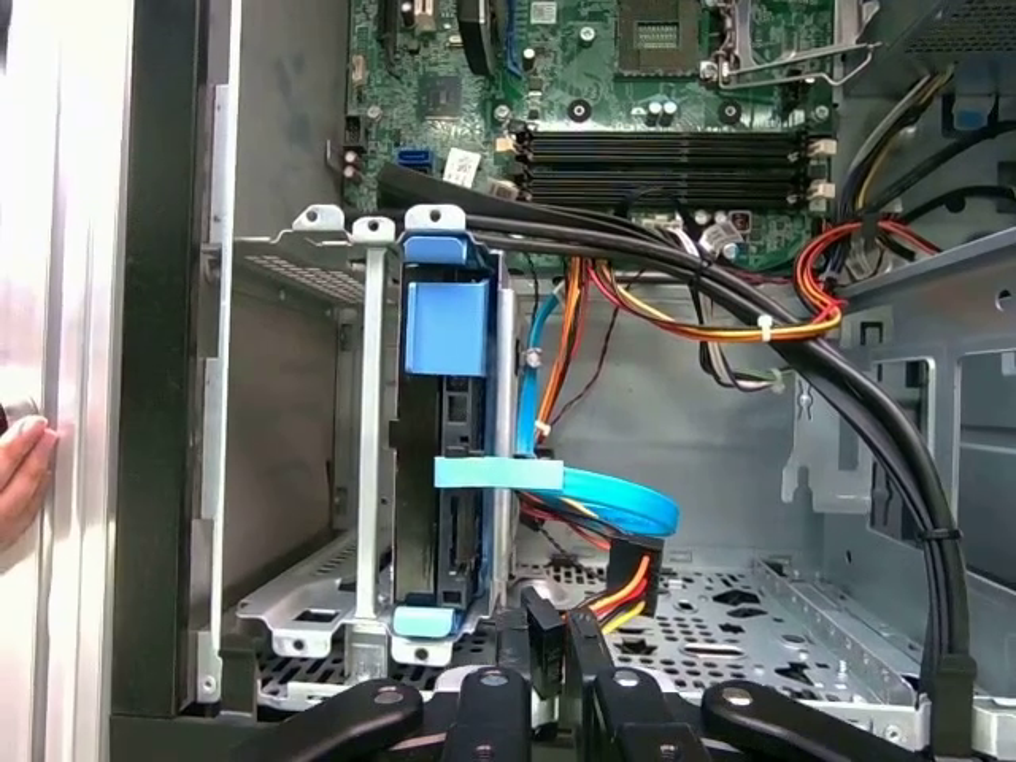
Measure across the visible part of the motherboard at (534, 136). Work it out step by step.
Actual span ≈ 23.6 cm
Opposite edges: (345, 136), (819, 136)
Apparent span = 819 − 345 = 474 px
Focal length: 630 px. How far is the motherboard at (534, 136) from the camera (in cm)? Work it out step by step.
Distance from the camera = focal length × actual span ÷ apparent span = 630 × 23.6 ÷ 474 = 31.4 cm
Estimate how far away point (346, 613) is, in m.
0.199
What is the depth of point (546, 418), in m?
0.261
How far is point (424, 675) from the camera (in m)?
0.182
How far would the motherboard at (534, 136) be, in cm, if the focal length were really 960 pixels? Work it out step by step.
Distance from the camera = focal length × actual span ÷ apparent span = 960 × 23.6 ÷ 474 = 47.8 cm
